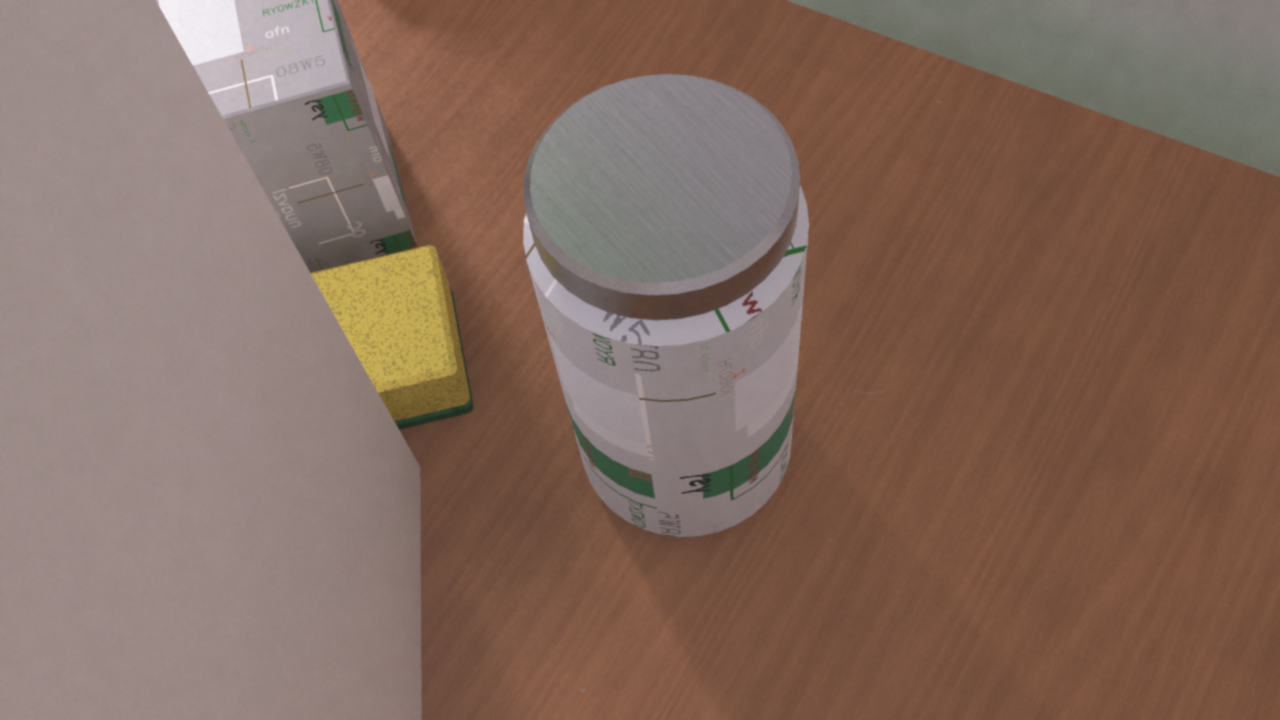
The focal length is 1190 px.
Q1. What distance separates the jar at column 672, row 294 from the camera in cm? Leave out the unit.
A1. 27.1

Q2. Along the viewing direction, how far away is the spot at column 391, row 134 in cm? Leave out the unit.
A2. 49.8

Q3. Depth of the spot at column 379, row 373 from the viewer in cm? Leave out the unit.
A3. 40.4

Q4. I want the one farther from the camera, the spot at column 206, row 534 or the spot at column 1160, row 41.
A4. spot at column 1160, row 41

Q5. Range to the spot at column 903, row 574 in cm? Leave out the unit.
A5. 38.8

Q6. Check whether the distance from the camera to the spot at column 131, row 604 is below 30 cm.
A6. yes

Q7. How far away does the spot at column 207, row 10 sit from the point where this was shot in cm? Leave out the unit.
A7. 40.8

